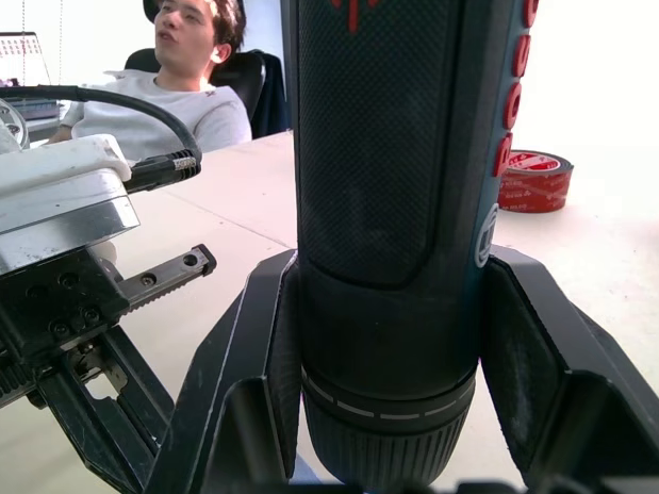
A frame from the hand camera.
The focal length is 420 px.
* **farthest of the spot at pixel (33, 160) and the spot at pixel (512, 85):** the spot at pixel (33, 160)
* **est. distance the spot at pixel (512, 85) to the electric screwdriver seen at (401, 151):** 0.019 m
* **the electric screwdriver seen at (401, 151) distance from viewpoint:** 0.060 m
